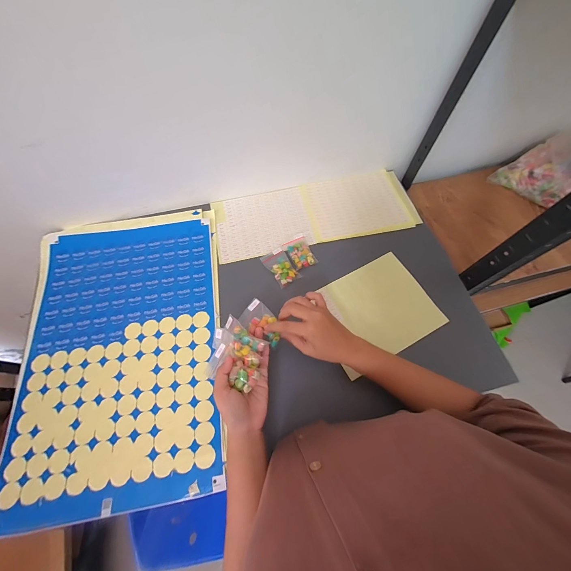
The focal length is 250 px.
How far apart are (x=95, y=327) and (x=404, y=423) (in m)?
0.512

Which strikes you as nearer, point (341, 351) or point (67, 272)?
point (341, 351)

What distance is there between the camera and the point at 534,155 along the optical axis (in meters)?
0.594

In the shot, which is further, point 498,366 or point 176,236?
point 176,236

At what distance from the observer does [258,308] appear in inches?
15.55

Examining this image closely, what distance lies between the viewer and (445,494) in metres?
0.184

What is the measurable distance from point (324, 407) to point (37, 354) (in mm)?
511

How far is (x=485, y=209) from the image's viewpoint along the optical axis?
1.991 ft

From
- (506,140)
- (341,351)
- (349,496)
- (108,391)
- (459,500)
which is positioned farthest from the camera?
(506,140)

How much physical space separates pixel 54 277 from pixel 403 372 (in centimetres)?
65.1

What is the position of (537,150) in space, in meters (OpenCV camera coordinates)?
(0.596, -0.320, 0.596)

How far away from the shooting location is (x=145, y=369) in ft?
1.383

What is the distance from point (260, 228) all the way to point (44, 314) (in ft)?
1.449

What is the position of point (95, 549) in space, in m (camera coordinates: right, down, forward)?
(-0.701, 0.976, 0.931)

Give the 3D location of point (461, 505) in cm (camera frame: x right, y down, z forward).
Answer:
(12.2, 15.2, 17.4)

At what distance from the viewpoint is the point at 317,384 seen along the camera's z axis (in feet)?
1.406

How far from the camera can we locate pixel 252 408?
335 mm

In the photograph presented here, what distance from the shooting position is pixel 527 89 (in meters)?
0.598

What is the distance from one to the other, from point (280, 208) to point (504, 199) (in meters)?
0.551

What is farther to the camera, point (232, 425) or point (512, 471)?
point (232, 425)

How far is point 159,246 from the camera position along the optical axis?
527 mm

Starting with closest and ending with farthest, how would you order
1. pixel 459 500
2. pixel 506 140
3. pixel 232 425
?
pixel 459 500 → pixel 232 425 → pixel 506 140

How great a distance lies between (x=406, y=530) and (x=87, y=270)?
619 millimetres
